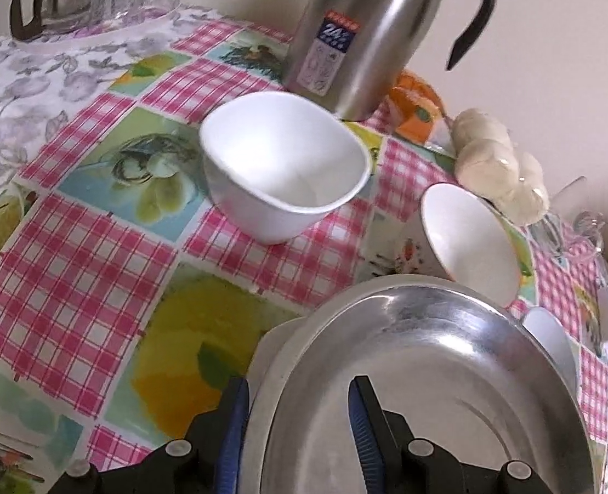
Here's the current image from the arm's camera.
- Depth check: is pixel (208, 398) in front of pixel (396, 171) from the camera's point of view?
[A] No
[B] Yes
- B
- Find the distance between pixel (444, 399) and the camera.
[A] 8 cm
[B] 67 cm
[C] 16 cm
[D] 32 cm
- C
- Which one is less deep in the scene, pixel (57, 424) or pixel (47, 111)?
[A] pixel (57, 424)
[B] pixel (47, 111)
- A
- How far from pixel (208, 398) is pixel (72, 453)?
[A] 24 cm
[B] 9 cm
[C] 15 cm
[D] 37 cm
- B
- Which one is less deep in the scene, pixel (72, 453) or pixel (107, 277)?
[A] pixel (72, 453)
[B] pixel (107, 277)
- A
